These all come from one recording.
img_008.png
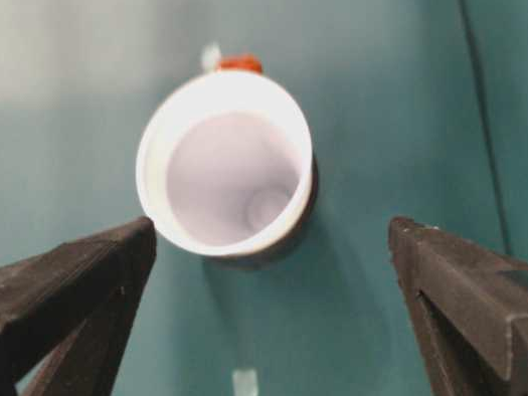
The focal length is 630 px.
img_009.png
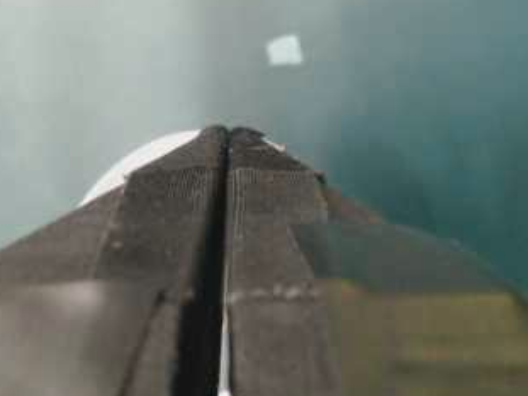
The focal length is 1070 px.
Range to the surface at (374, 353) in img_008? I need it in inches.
The estimated depth of the surface at (374, 353) in img_008 from the camera is 13.0 inches.
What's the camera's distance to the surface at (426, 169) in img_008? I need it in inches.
The distance between the lens and the surface at (426, 169) in img_008 is 14.1 inches.
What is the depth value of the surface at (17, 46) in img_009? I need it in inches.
From where the picture was taken, the surface at (17, 46) in img_009 is about 16.9 inches away.
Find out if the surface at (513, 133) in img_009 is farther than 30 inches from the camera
No.
